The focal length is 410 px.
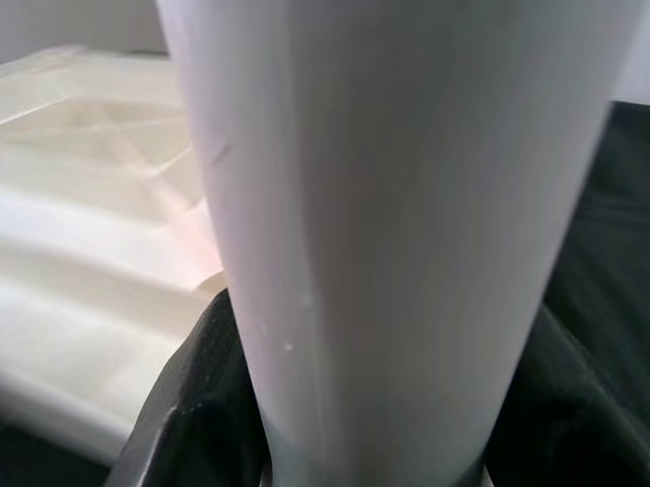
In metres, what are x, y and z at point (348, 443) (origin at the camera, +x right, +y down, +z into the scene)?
(0.003, 0.028, 0.055)

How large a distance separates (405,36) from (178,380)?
52mm

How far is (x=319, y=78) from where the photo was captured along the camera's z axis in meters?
0.04

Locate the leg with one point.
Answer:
[385,234]

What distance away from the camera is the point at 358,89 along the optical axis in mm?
45

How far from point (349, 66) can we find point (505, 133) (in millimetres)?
20

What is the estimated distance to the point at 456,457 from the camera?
0.06 metres

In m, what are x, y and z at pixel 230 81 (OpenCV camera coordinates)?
(-0.012, -0.019, 0.049)

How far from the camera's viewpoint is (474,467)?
6.0cm

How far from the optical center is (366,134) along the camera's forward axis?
0.05m

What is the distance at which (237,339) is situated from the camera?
61 millimetres

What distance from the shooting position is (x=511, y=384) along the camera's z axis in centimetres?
5.7

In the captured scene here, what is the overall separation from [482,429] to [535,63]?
48mm

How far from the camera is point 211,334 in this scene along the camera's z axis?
2.44 inches
